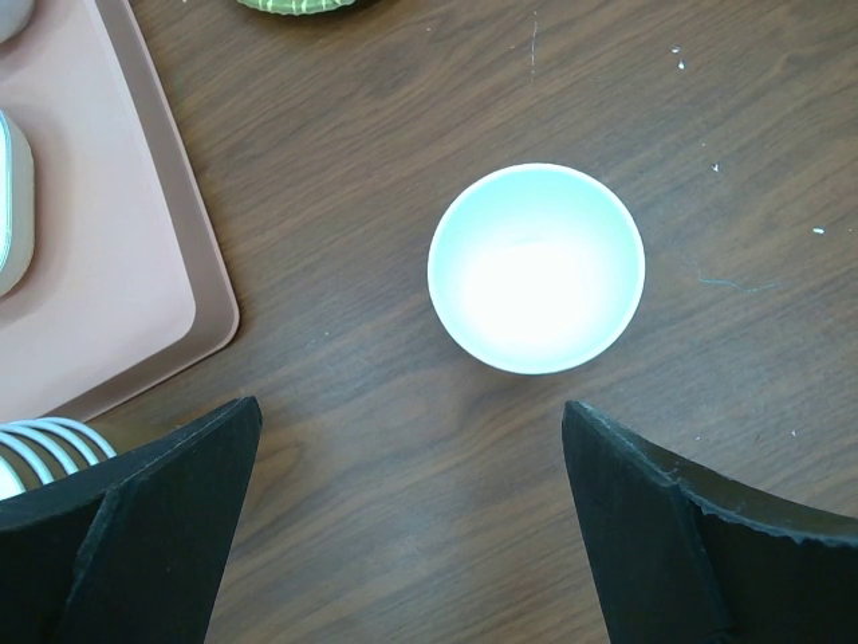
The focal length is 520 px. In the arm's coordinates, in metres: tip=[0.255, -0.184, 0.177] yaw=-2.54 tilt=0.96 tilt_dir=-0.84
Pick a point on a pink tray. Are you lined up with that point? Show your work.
Pink tray: at (124, 301)
Spot straight below the gripper: (470, 396)
Error right in the image ≈ -0.216 m
Error up in the image ≈ 0.058 m
Image right, in the arm's axes = (cos(yaw), sin(yaw)) = (cos(-2.54), sin(-2.54)) = (-0.824, -0.566)
Image up, in the arm's axes = (-sin(yaw), cos(yaw)) = (0.566, -0.824)
Move = error right × image right + error up × image up = -0.216 × (-0.824, -0.566) + 0.058 × (0.566, -0.824) = (0.211, 0.074) m
Target = tip + move = (0.255, -0.184) + (0.211, 0.074) = (0.466, -0.110) m
Distance to move = √(0.211² + 0.074²) = 0.224 m
Lined up (within 0.02 m)? 0.224 ≥ 0.02, so no
